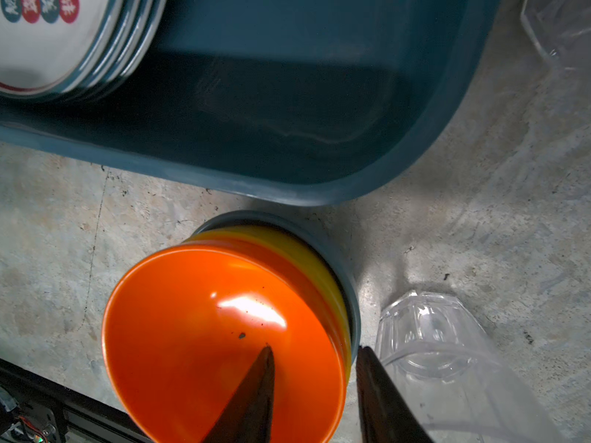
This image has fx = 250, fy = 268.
The direct distance between pixel (89, 175) and the orange bowl at (218, 326) works out to 17.9 centimetres.
Comparing pixel (368, 40) and pixel (457, 33), the more distant object is pixel (368, 40).
The segment joining pixel (564, 70) and pixel (305, 60) has a length of 12.6 centimetres.
